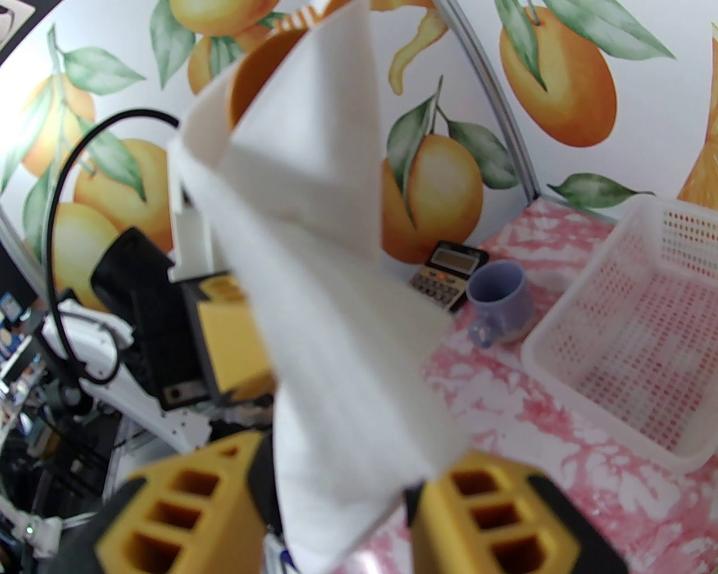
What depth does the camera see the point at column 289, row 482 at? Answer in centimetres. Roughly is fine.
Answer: approx. 9 cm
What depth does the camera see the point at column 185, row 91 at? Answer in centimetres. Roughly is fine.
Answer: approx. 56 cm
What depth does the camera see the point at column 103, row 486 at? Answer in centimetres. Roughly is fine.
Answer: approx. 213 cm
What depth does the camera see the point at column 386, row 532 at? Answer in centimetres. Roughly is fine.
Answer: approx. 36 cm
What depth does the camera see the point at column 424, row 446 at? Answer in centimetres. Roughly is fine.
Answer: approx. 7 cm
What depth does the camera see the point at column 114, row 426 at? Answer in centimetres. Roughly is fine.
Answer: approx. 282 cm
